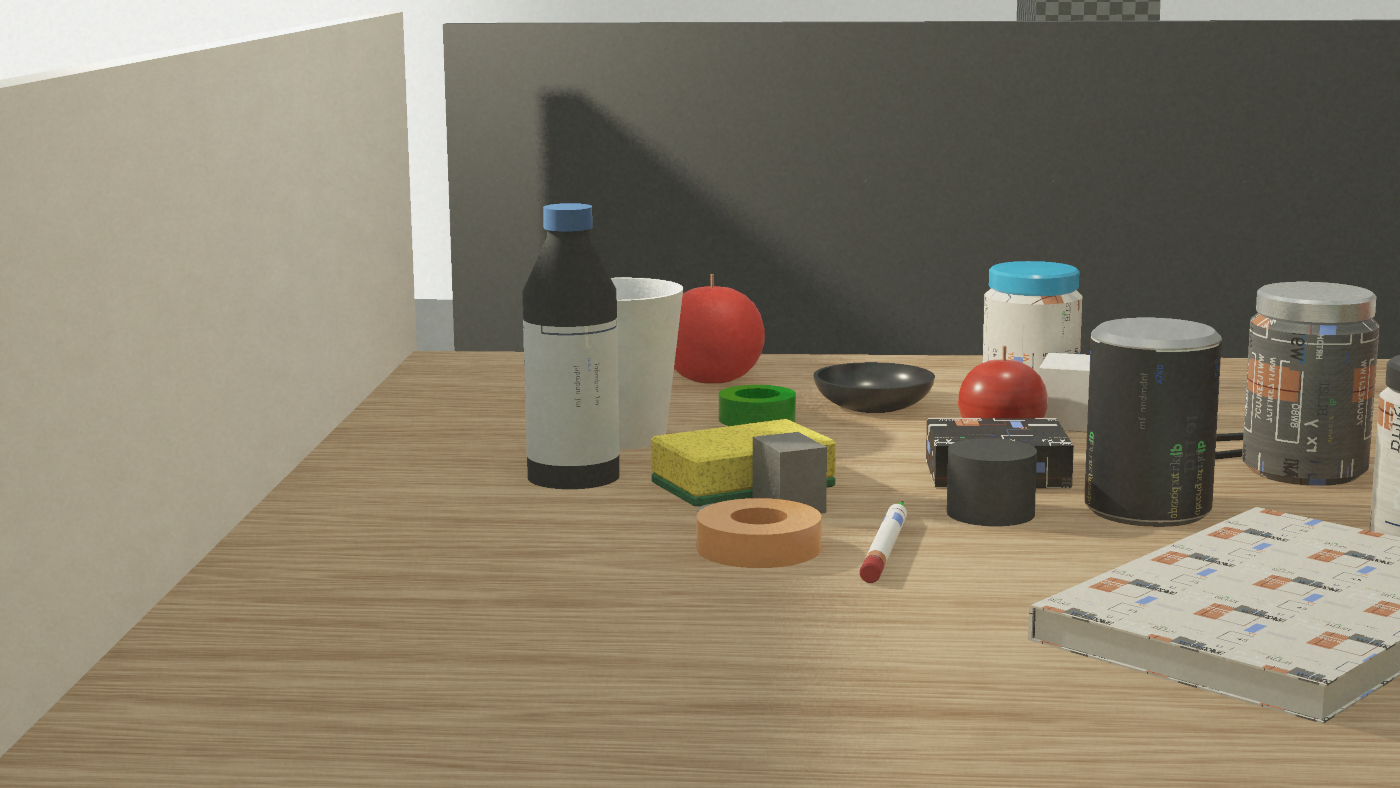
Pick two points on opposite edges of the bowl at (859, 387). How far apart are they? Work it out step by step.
True span ≈ 8.0 cm
Edge pixels: (817, 387), (931, 387)
Apparent span = 931 − 817 = 114 px
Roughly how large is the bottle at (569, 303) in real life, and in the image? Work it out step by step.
True span ≈ 17.6 cm
Edge pixels: (567, 203), (573, 488)
Apparent span = √((573 − 567)² + (488 − 203)²) = 285 px
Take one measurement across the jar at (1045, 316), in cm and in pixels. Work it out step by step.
True span ≈ 6.8 cm
Edge pixels: (984, 315), (1081, 318)
Apparent span = √((1081 − 984)² + (318 − 315)²) = 97 px
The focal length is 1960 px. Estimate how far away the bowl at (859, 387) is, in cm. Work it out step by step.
Distance from the camera = focal length × true span ÷ apparent span = 1960 × 8.0 ÷ 114 = 137.5 cm
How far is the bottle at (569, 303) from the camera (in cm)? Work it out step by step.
Distance from the camera = focal length × true span ÷ apparent span = 1960 × 17.6 ÷ 285 = 121.0 cm
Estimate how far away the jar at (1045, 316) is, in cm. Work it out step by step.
Distance from the camera = focal length × true span ÷ apparent span = 1960 × 6.8 ÷ 97 = 137.4 cm
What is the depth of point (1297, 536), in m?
1.051
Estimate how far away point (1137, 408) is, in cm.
111.3
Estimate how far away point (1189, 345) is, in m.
1.104
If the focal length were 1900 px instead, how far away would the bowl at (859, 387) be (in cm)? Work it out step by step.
Distance from the camera = focal length × true span ÷ apparent span = 1900 × 8.0 ÷ 114 = 133.3 cm
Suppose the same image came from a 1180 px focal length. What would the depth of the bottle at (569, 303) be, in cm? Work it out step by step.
Distance from the camera = focal length × true span ÷ apparent span = 1180 × 17.6 ÷ 285 = 72.9 cm
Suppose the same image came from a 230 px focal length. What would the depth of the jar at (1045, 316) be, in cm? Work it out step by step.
Distance from the camera = focal length × true span ÷ apparent span = 230 × 6.8 ÷ 97 = 16.1 cm
